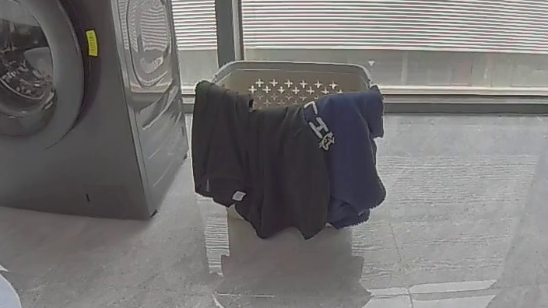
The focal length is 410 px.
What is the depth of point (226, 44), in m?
1.454
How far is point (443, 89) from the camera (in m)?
1.668
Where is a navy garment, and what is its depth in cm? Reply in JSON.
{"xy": [346, 121], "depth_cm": 81.6}
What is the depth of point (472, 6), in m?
1.514
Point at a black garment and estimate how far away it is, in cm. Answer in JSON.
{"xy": [258, 159], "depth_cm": 87.1}
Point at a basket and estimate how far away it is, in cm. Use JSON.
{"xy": [279, 84], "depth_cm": 109.6}
